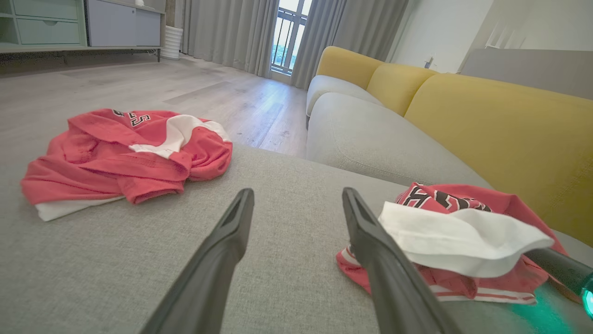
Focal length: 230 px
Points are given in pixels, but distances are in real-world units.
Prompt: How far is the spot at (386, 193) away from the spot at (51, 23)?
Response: 2.13 m

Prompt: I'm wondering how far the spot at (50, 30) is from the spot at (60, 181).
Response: 1.94 m

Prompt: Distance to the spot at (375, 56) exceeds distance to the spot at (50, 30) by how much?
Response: 1.96 m

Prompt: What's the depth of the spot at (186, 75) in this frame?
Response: 2.23 m

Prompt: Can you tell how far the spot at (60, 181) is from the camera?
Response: 0.19 m

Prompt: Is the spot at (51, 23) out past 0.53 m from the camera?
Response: yes

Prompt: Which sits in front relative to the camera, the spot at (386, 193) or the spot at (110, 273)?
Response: the spot at (110, 273)

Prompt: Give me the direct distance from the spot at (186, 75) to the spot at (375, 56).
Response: 2.56 m

